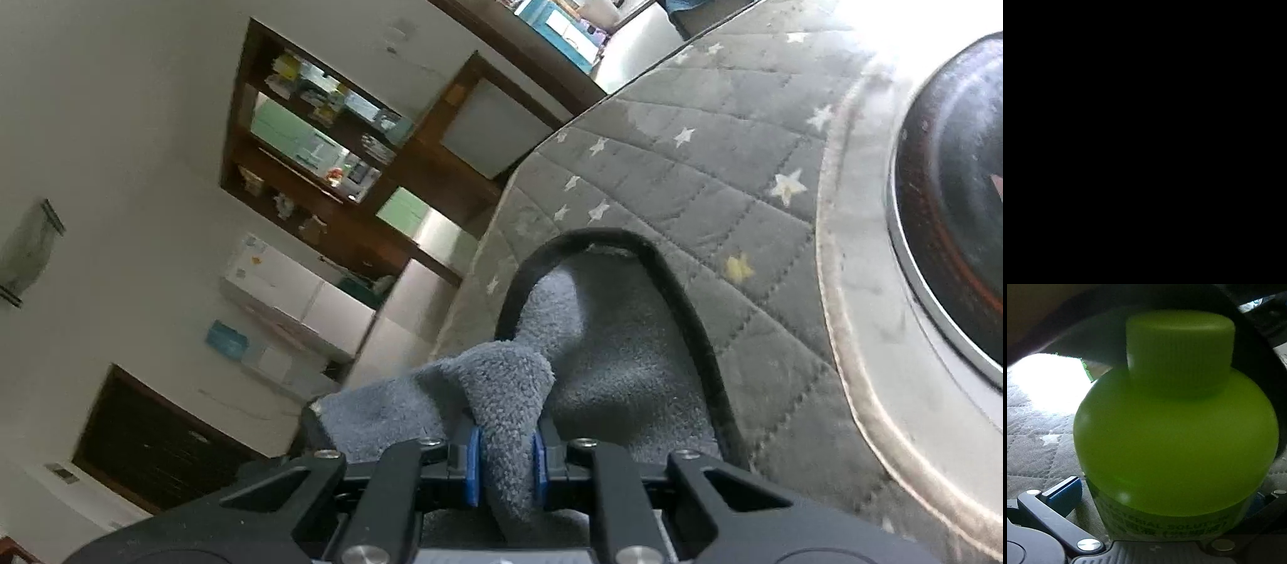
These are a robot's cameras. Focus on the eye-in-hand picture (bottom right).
What's the straight distance from point (x=1018, y=516) over to point (x=1019, y=540) in centimetres? A rough figure will do. around 3 cm
Check which of point (x=1018, y=516) and point (x=1232, y=554) is farther from the camera. point (x=1018, y=516)
Estimate the distance from the camera to point (x=1081, y=544). Report lengths in centimetres. A rough figure will do. around 6 cm
Point (x=1252, y=560) is how far from point (x=1081, y=544) in centimetres? A rough figure will do. around 5 cm
What's the camera's distance to point (x=1224, y=548) in centimetres? A rough figure will do. around 6 cm
Let me know the depth of point (x=1019, y=540). Report lengths in centimetres. A rough figure will do. around 6 cm
